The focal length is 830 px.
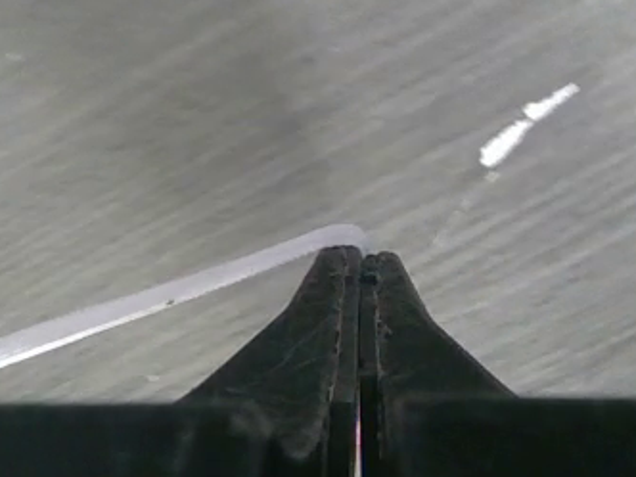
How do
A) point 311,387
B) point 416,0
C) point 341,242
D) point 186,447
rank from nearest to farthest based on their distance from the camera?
point 186,447
point 311,387
point 416,0
point 341,242

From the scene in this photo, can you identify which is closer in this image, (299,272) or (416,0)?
(416,0)

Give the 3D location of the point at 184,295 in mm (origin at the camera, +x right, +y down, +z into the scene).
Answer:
(-32, 14, 205)

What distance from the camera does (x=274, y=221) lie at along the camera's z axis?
19.5 cm

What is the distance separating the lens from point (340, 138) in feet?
0.612

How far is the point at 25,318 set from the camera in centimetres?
21.0

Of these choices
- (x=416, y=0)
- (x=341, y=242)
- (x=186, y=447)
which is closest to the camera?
(x=186, y=447)

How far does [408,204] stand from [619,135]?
0.165 feet

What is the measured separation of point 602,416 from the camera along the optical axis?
0.034m

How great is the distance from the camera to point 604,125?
0.593 feet

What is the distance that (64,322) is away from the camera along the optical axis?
0.210 metres

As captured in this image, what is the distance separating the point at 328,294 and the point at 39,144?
0.333ft

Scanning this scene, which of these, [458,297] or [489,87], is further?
[458,297]

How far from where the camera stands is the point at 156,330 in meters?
0.209

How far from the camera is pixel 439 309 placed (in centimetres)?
20.2

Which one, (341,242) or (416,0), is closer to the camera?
(416,0)

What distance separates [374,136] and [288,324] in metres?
0.087

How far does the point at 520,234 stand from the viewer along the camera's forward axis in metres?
0.193

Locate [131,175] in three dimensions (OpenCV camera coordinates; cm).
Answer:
(-4.2, -1.5, 19.3)

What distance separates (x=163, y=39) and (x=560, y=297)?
0.110 metres

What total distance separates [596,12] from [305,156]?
2.81 inches

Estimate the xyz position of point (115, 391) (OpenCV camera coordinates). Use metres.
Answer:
(-0.051, 0.038, 0.217)

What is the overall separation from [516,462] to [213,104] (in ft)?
0.525
